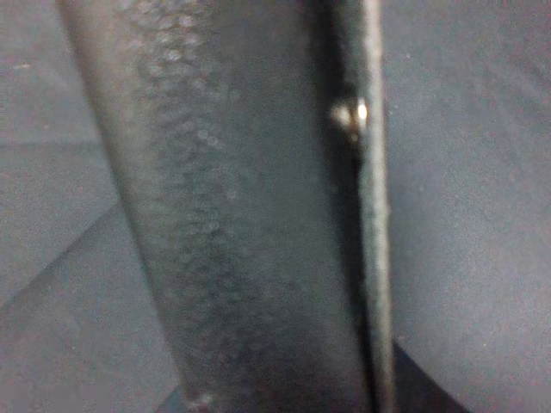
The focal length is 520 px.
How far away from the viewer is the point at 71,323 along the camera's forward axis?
320mm

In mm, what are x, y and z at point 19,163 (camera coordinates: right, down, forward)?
(-147, -25, 303)

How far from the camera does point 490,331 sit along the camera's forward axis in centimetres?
32.2

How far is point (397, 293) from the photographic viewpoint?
0.317 meters

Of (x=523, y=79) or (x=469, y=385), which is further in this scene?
(x=469, y=385)

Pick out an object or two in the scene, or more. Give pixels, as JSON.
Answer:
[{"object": "case", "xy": [249, 224]}]

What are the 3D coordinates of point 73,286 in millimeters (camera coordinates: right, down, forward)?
(-122, 48, 316)

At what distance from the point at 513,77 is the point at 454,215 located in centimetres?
8.3

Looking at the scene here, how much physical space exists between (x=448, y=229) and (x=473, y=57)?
98 millimetres

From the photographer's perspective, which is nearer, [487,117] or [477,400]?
[487,117]

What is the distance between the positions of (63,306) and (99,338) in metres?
0.029

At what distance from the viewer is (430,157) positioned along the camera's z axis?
30.3 centimetres

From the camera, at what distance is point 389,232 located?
1.014ft

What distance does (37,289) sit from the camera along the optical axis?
0.316 m

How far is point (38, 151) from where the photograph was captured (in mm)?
301

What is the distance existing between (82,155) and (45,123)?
2.6 cm

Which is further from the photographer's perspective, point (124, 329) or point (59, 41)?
point (124, 329)

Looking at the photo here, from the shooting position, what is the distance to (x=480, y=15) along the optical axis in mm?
290
